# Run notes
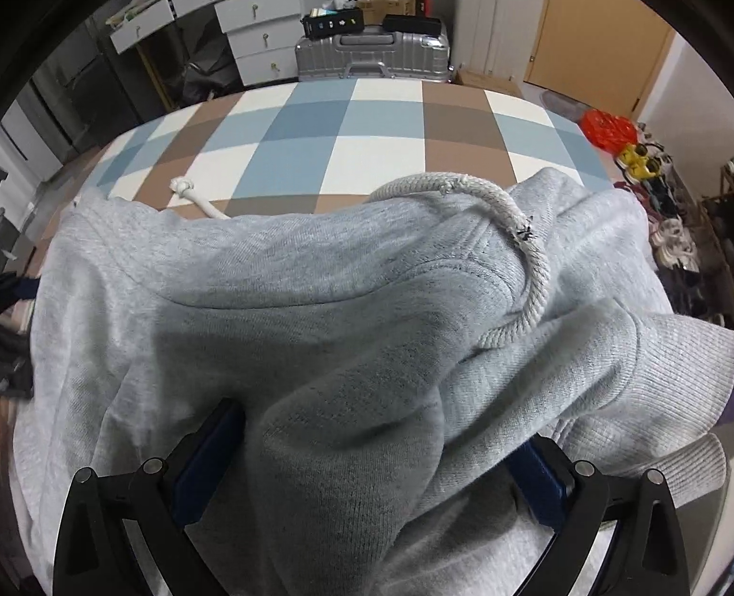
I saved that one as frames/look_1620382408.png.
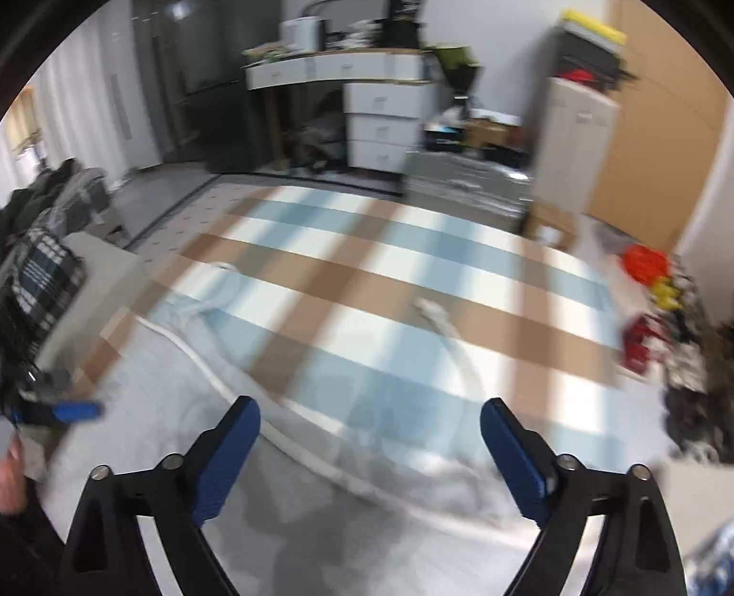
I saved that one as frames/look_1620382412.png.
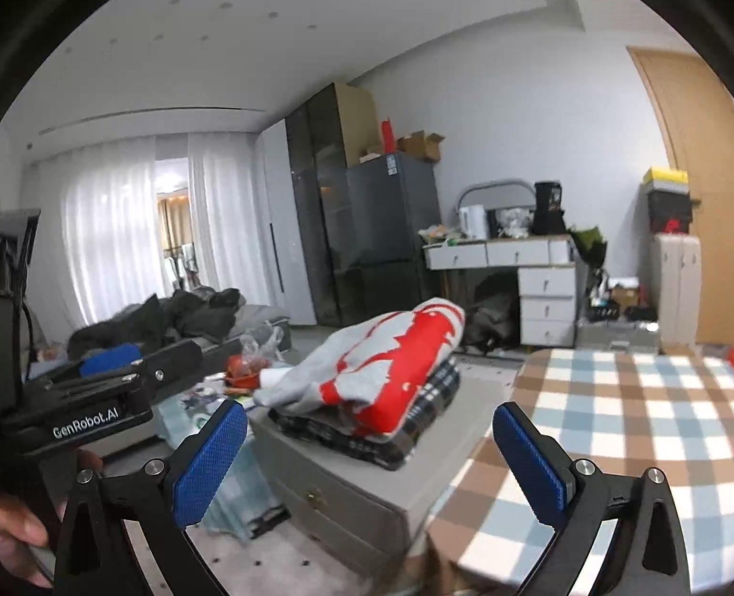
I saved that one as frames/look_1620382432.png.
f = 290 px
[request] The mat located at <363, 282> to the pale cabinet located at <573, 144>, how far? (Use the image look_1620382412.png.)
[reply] Straight-line distance, the mat located at <363, 282> to the pale cabinet located at <573, 144>: 110.0 cm.
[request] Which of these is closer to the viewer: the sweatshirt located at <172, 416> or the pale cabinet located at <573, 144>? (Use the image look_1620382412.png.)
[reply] In the depth comparison of the sweatshirt located at <172, 416> and the pale cabinet located at <573, 144>, the closer one is the sweatshirt.
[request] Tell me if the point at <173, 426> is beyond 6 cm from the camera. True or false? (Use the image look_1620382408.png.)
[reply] true
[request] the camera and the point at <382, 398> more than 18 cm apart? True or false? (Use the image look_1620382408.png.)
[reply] false
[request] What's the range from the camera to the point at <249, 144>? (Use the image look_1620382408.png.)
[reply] In camera coordinates, the point at <249, 144> has a depth of 18.8 cm.
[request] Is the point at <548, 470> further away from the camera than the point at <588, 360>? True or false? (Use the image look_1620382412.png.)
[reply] false
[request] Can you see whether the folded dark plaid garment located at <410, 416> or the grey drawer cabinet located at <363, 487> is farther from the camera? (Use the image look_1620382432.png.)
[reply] Checking the folded dark plaid garment located at <410, 416> against the grey drawer cabinet located at <363, 487>, the farther from the camera turns out to be the folded dark plaid garment.
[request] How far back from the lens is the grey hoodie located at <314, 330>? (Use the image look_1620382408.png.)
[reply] The grey hoodie located at <314, 330> has a depth from the camera of 9.9 cm.
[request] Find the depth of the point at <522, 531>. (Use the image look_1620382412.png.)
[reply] The camera is separated from the point at <522, 531> by 15.7 cm.
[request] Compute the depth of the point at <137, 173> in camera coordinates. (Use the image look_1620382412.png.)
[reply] Measured from the camera, the point at <137, 173> is 203.1 cm away.
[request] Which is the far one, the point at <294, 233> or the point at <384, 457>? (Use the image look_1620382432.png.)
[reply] Of the pair the point at <294, 233> and the point at <384, 457>, the one farther out is the point at <294, 233>.
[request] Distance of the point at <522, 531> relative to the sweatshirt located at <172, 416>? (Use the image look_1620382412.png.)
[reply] The estimated distance from the point at <522, 531> to the sweatshirt located at <172, 416> is 33.5 cm.
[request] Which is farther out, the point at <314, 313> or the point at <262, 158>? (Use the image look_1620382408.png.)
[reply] Checking the point at <314, 313> against the point at <262, 158>, the farther from the camera turns out to be the point at <262, 158>.
